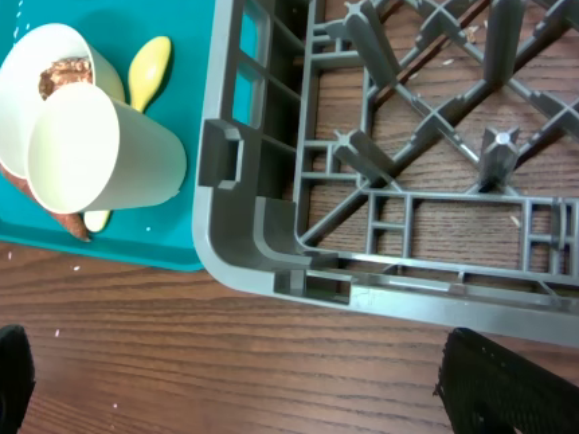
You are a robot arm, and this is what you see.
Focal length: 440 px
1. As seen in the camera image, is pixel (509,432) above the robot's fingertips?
no
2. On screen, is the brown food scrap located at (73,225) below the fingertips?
no
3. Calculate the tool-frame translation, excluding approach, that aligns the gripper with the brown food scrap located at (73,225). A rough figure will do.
13 cm to the left, 10 cm down
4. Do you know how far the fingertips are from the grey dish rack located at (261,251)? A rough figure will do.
12 cm
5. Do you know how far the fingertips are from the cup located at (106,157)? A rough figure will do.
17 cm
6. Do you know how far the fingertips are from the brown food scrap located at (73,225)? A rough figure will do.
28 cm
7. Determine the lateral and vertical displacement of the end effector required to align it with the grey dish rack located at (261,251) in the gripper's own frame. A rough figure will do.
1 cm to the right, 4 cm down
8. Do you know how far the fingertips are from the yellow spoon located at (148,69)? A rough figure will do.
27 cm
